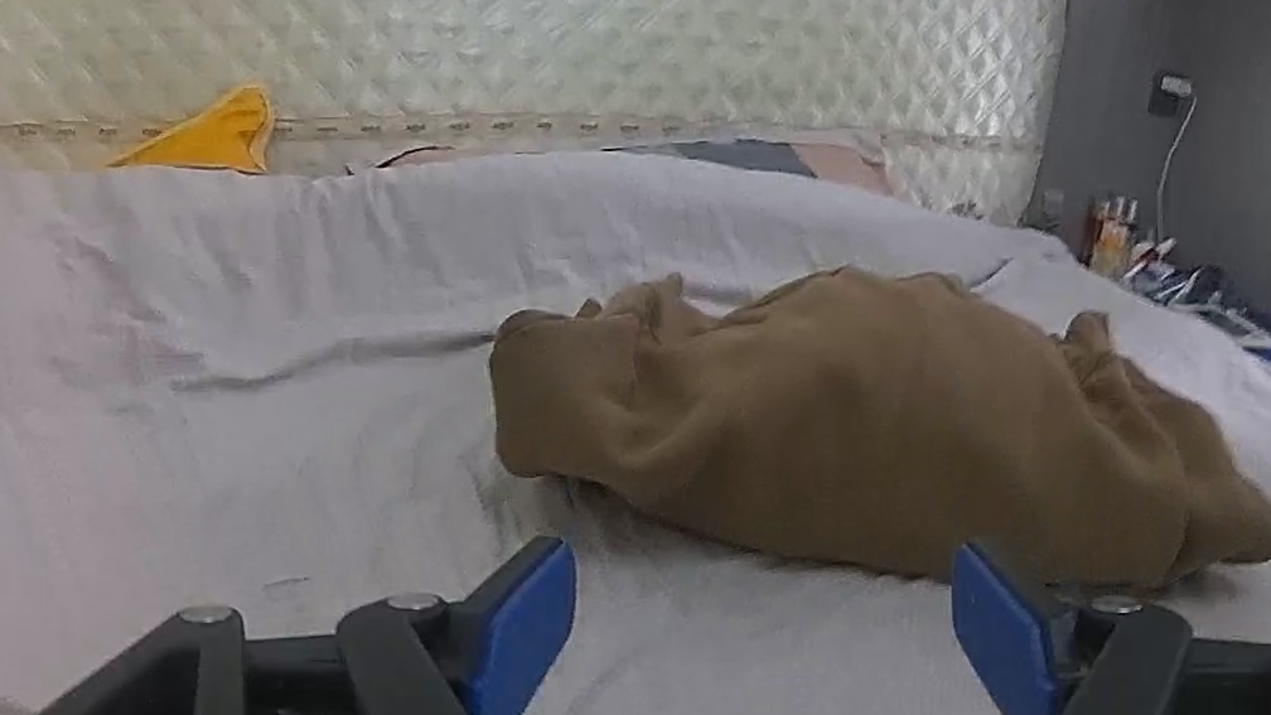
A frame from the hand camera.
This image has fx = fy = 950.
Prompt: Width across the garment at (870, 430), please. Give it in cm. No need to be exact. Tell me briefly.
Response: Measured across, the garment at (870, 430) comes to 21 cm.

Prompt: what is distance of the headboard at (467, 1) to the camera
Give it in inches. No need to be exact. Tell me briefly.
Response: Measured from the camera, the headboard at (467, 1) is 44 in away.

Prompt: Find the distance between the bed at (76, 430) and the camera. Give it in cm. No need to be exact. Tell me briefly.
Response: The bed at (76, 430) lies at roughly 60 cm from the camera.

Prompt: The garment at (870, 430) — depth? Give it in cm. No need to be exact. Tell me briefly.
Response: Seen from the camera, the garment at (870, 430) lies at a depth of 57 cm.

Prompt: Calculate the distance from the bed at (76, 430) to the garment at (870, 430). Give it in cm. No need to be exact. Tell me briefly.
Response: The bed at (76, 430) and the garment at (870, 430) sit about 61 cm from each other.

